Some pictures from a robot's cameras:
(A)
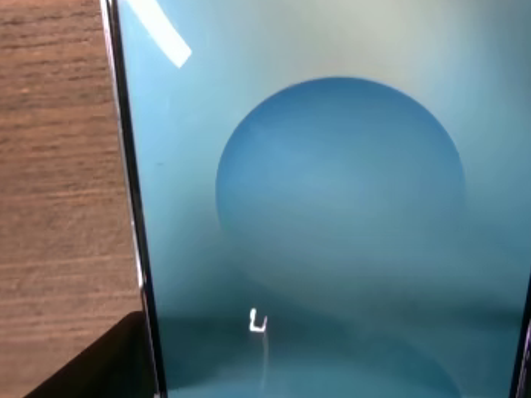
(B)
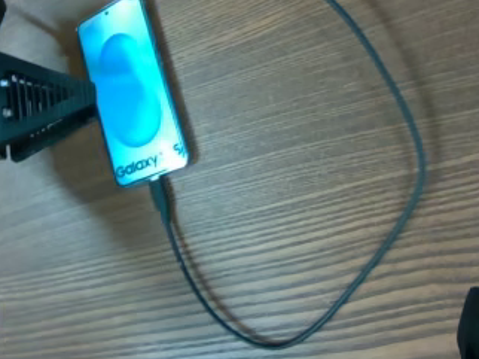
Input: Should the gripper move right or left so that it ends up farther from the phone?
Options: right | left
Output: right
